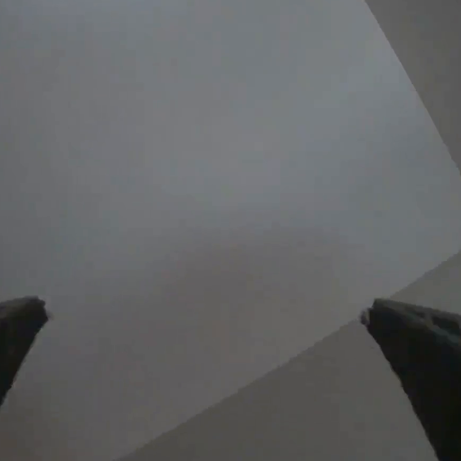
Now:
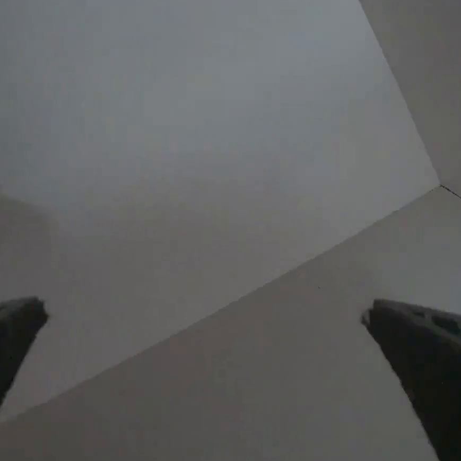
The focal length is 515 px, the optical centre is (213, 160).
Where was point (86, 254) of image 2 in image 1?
[130, 321]
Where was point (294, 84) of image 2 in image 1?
[330, 137]
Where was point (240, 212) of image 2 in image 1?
[284, 270]
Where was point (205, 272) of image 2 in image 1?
[251, 332]
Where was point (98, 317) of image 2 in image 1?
[145, 384]
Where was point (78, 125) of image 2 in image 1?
[115, 194]
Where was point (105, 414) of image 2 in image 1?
out of view
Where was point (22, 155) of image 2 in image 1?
[60, 227]
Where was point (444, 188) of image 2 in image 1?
out of view
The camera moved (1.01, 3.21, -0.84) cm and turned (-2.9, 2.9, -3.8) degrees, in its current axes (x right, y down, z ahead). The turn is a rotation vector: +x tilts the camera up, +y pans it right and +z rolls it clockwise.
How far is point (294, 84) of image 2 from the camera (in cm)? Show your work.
In image 1: (330, 137)
Lens distortion: small
Corrected for the turn = (330, 137) rotated by (2.9, -2.9, 3.8) degrees = (305, 118)
Disparity in y = 118 - 84 = 34 px
Pixels from centre = 118 - 160 = -42 px
Depth = (focal length * move down - pixels from centre * move ahead) / disparity = (515 * 3.21 - (-42) * (-0.84)) / 34 = (1653.15 - 35.28) / 34 = 1617.87 / 34 = 47.6 cm
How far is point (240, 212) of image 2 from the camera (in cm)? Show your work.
In image 1: (284, 270)
Lens distortion: small
Corrected for the turn = (284, 270) rotated by (2.9, -2.9, 3.8) degrees = (251, 246)
Disparity in y = 246 - 212 = 34 px
Pixels from centre = 246 - 160 = 86 px
Depth = (focal length * move down - pixels from centre * move ahead) / disparity = (515 * 3.21 - 86 * (-0.84)) / 34 = (1653.15 - (-72.24)) / 34 = 1725.39 / 34 = 50.7 cm
